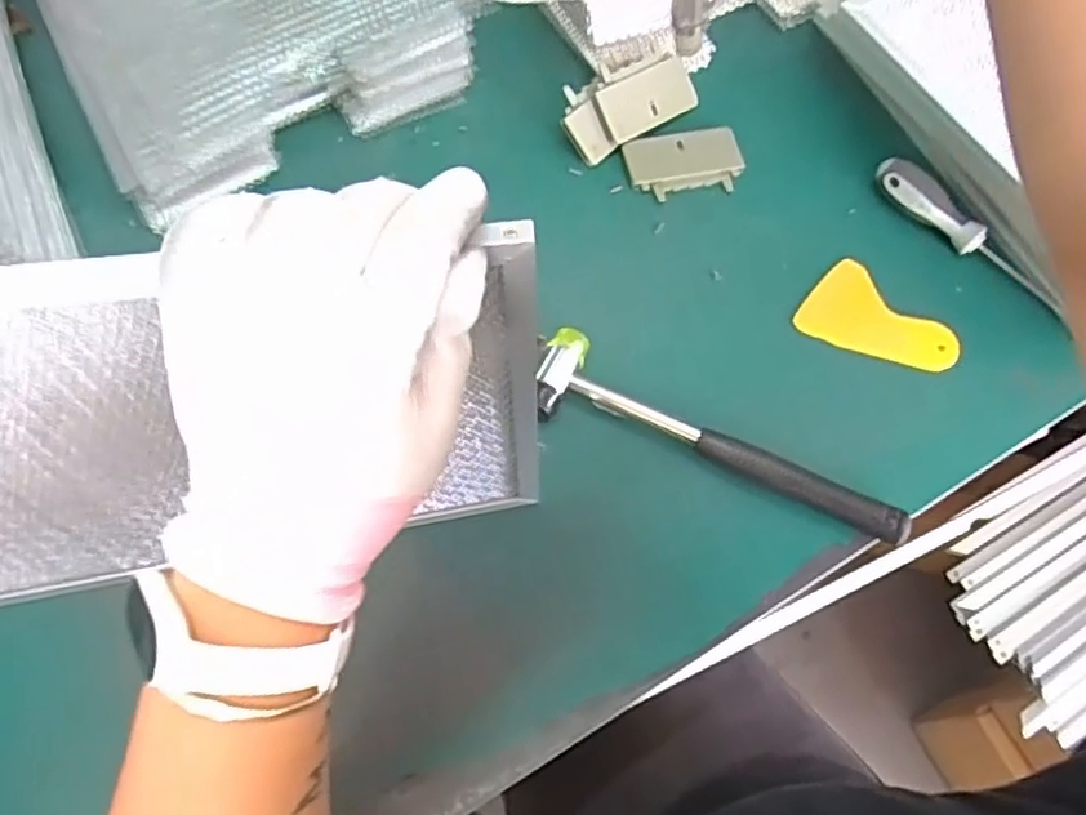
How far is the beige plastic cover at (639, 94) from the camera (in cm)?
60.6
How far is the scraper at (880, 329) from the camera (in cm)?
54.8
